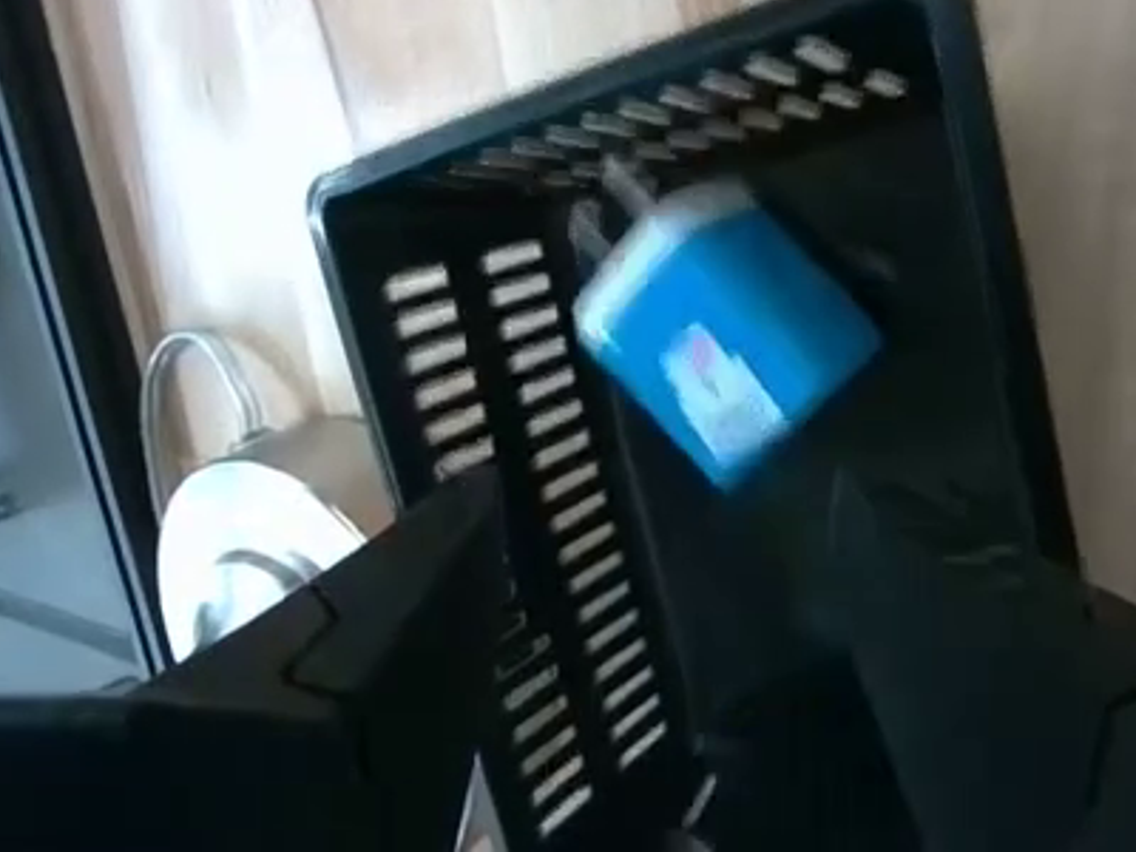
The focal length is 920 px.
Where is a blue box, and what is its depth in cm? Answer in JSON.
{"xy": [728, 342], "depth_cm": 14.3}
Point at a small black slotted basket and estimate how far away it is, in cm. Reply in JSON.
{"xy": [586, 461], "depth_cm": 19.4}
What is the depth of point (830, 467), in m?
0.18
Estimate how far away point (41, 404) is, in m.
2.17
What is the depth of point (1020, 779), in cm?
6.8
